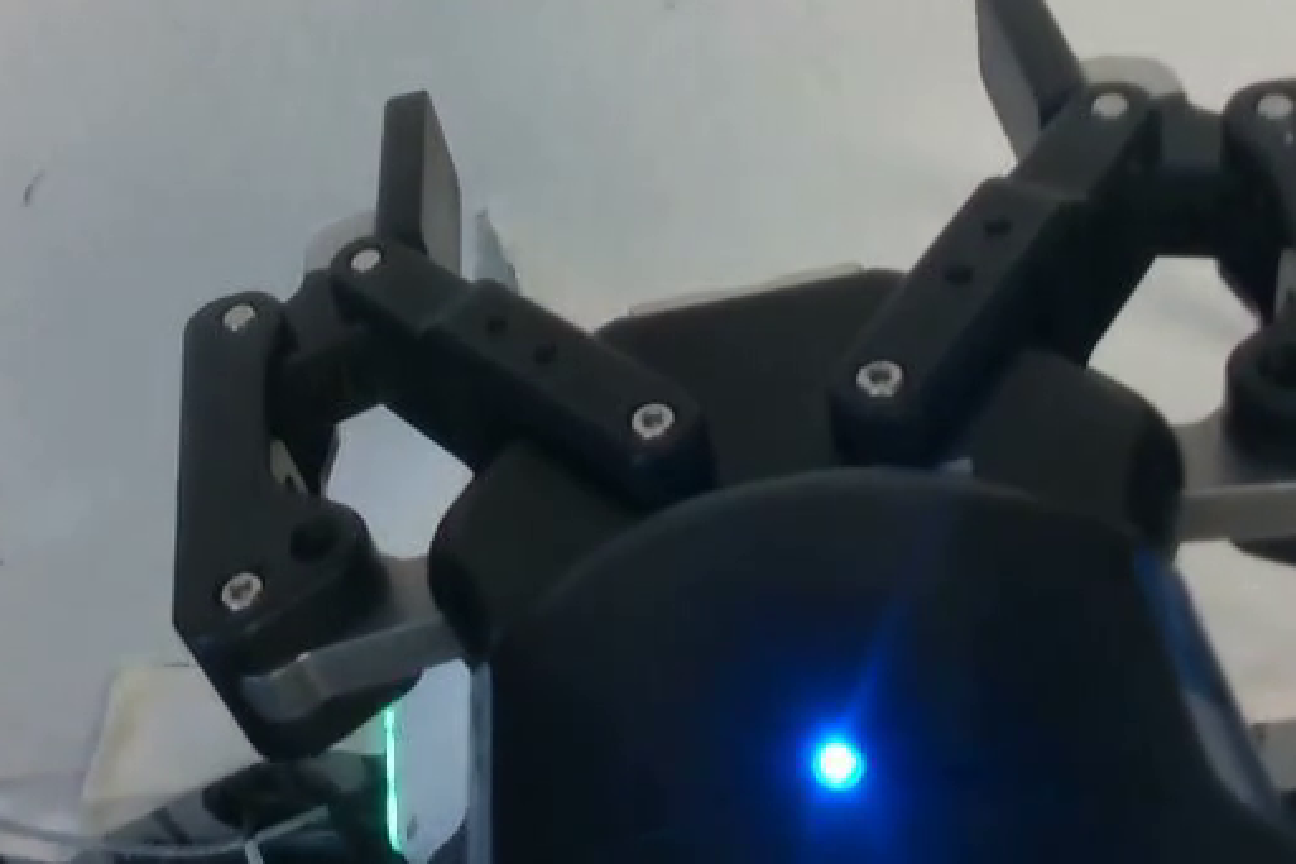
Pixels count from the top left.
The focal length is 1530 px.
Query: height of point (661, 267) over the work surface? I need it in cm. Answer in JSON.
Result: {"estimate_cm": 0.0}
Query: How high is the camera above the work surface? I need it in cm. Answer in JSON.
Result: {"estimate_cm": 42.0}
